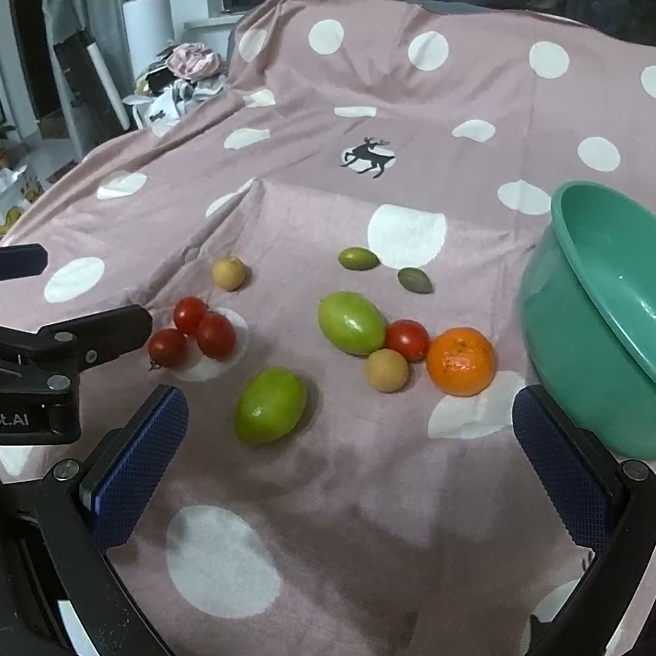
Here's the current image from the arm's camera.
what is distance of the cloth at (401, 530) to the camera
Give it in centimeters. 15.9 centimeters
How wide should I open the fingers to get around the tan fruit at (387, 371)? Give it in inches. 1.1 inches
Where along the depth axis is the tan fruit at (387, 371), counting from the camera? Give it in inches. 9.2 inches
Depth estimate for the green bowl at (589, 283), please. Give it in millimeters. 154 millimeters
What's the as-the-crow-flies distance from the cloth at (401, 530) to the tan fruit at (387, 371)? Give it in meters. 0.100 meters
